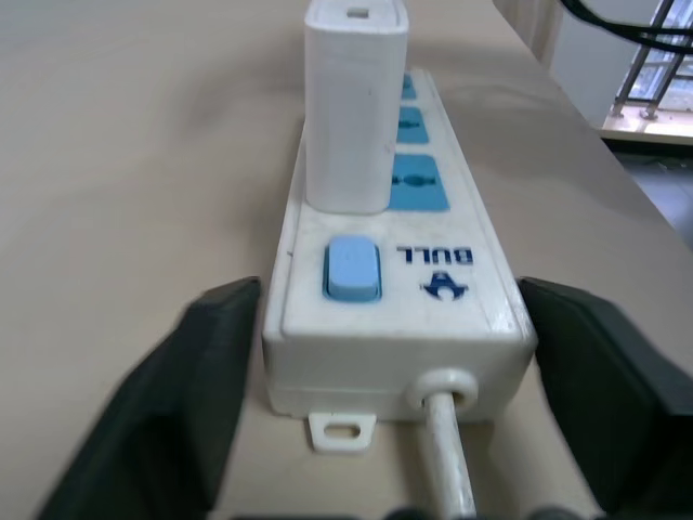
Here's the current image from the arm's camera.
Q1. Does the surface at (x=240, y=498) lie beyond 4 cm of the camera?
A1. yep

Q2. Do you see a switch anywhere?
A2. yep

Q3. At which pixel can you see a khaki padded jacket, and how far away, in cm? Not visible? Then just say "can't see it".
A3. can't see it

